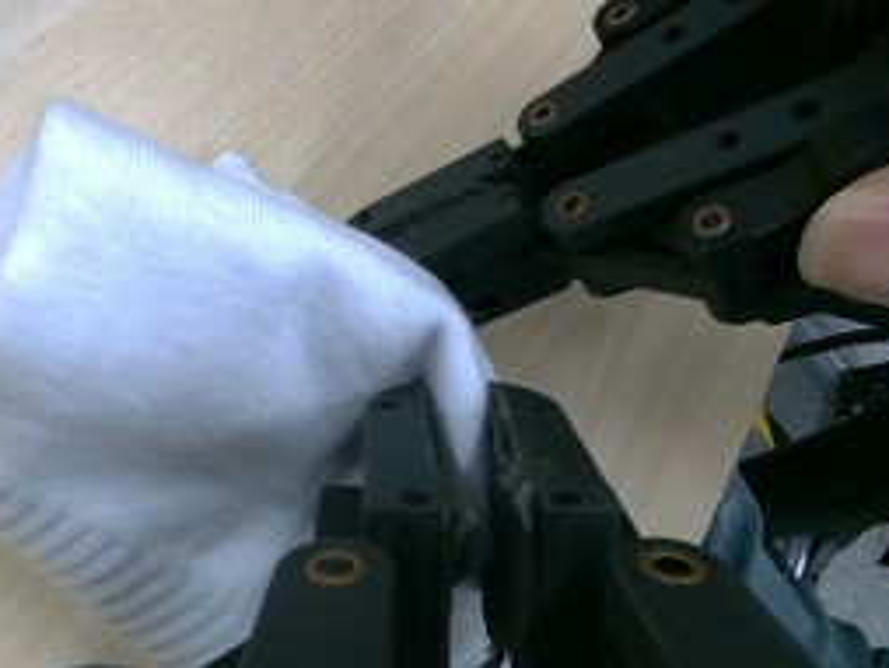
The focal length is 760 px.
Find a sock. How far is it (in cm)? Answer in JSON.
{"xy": [180, 368], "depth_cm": 8.2}
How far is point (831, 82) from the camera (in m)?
0.10
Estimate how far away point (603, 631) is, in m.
0.07
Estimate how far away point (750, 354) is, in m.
0.23
